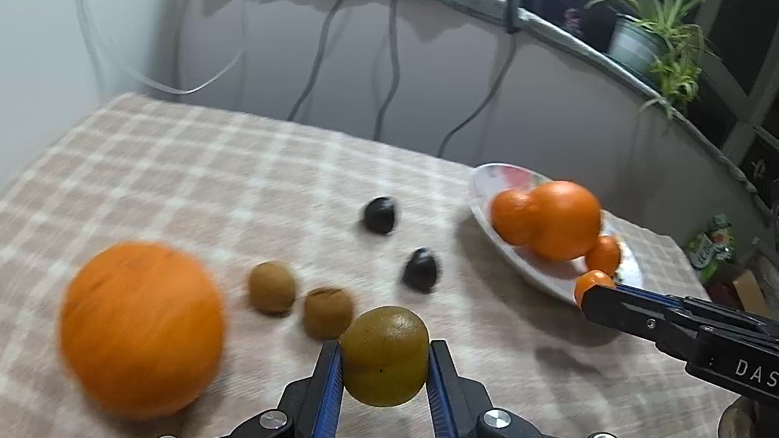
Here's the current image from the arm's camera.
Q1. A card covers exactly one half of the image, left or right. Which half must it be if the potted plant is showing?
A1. Left.

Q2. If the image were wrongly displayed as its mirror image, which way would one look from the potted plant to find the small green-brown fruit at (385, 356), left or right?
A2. Right.

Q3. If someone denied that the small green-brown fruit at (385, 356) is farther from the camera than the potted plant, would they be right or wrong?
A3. Right.

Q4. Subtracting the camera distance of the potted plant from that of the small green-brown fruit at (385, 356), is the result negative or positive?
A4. Negative.

